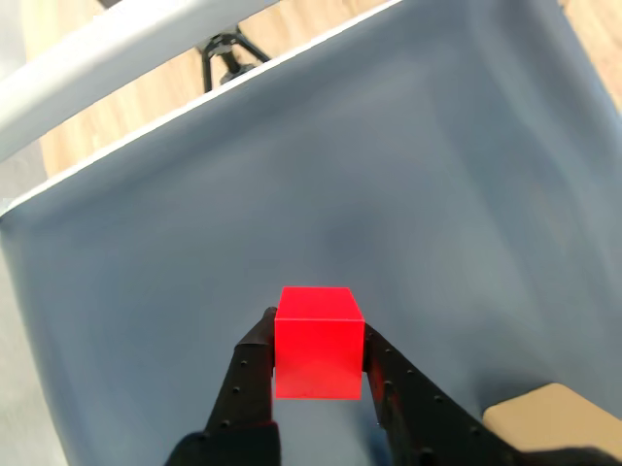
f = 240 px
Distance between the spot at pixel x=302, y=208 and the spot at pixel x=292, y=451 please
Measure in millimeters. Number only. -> 230
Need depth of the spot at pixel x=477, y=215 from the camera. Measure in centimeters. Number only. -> 18.8
